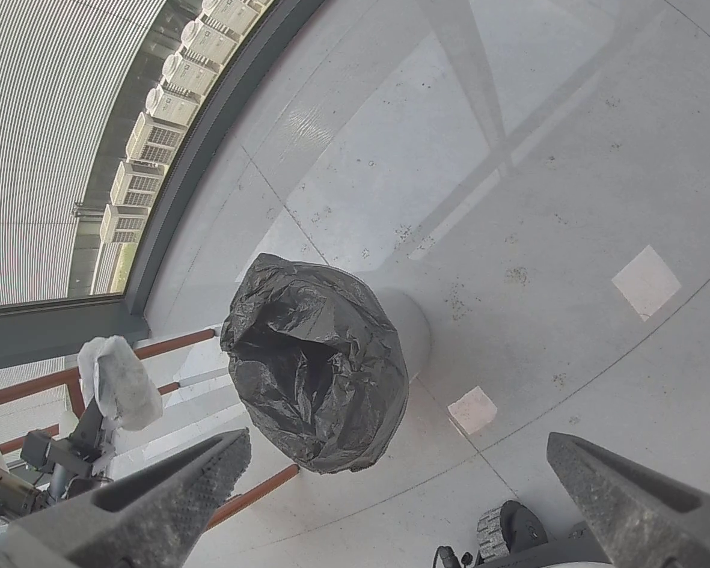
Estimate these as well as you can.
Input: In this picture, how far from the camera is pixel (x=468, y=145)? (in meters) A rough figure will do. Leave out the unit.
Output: 0.45
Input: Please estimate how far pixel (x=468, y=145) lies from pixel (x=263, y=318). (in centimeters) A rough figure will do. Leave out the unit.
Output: 40
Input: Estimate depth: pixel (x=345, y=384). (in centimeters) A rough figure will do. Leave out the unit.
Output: 30
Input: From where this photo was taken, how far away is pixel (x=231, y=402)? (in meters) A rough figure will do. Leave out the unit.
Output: 0.83
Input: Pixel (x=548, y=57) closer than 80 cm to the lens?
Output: yes
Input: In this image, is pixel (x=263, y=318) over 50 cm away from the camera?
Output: no
